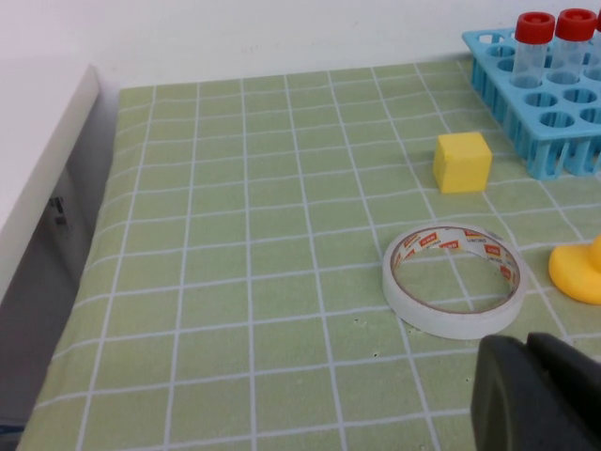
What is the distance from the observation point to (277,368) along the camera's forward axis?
0.347 m

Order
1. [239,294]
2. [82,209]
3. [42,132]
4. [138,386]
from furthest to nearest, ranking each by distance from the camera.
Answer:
[82,209] > [42,132] > [239,294] > [138,386]

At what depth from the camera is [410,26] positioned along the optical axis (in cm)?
63.0

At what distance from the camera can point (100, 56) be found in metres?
0.635

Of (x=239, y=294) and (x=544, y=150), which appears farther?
(x=544, y=150)

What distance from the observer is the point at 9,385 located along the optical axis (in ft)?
2.090

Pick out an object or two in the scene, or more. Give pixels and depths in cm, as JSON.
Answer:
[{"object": "tape roll", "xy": [454, 281], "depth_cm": 39.5}]

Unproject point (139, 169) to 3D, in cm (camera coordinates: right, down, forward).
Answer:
(-15.0, -5.6, 52.7)

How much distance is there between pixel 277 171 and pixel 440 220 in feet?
0.501

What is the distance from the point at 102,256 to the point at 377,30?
0.387 metres

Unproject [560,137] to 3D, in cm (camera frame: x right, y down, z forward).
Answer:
(19.4, -7.0, 43.5)

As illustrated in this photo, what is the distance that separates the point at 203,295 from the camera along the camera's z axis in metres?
0.398

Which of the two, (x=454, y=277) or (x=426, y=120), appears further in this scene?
(x=426, y=120)

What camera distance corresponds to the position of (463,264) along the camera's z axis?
1.336ft

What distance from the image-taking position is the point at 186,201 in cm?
48.4

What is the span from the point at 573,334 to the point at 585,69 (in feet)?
0.909

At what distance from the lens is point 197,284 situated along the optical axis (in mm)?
407

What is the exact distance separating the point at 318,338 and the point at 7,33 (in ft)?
1.629
